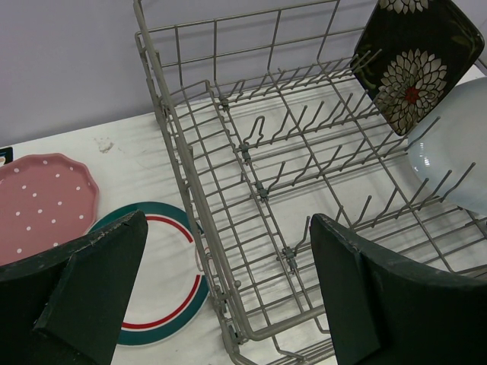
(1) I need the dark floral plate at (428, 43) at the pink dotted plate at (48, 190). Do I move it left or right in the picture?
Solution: Left
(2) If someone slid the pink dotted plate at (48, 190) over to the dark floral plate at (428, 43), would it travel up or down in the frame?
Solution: Up
